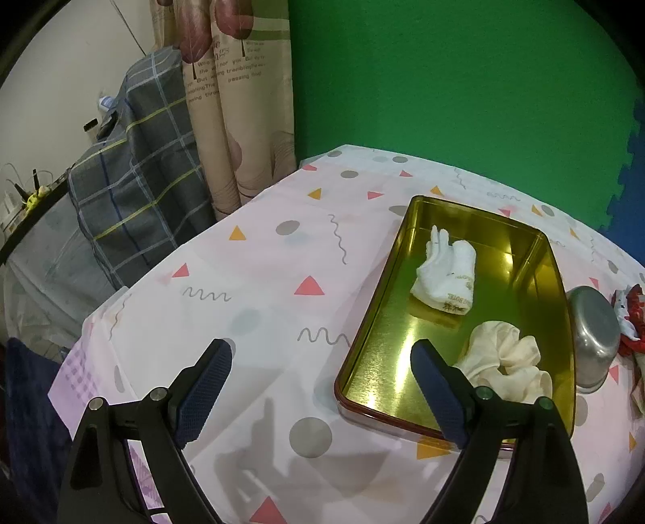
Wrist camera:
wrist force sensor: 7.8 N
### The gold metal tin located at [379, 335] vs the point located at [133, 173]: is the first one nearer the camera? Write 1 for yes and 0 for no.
1

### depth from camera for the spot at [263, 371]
About 186 mm

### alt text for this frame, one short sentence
A robot gripper reaches over a patterned table with a tray holding two pale fabric items.

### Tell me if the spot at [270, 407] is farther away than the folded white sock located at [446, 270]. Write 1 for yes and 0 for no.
0

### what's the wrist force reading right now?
7.8 N

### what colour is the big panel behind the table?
green

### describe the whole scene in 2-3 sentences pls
A table with a geometric-print cloth holds a shiny rectangular tray with two light fabric bundles in it, and a rounded metal object and some red fabric sit off to the right. Two black gripper fingers come in from the bottom. Behind the table there's a plain coloured panel, a patterned curtain and a plaid cloth on the left.

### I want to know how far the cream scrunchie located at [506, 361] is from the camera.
About 140 mm

